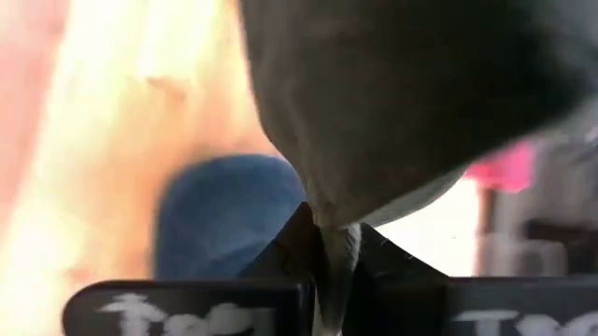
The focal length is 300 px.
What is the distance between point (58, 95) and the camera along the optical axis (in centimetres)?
21.4

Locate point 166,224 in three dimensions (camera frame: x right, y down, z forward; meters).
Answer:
(-0.106, 0.045, 0.245)

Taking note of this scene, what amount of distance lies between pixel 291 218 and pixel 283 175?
196mm

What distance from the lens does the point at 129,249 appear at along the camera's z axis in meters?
0.241

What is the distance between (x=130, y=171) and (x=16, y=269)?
0.095m

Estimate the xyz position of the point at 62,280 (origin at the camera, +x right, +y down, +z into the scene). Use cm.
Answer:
(-17.0, 8.1, 21.7)

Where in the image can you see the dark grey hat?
[328, 229]

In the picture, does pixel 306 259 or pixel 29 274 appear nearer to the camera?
pixel 306 259

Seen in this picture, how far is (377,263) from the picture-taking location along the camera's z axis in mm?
64

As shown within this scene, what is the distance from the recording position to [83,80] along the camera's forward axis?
0.726 feet

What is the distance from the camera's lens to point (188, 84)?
26.2cm

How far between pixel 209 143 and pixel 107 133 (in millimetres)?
79

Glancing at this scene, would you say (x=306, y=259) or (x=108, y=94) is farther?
(x=108, y=94)

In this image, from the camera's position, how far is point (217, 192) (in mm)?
257

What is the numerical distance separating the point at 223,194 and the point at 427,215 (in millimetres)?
325

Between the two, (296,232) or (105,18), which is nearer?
(296,232)

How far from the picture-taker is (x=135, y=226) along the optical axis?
24.3 centimetres

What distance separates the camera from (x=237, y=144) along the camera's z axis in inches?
11.31
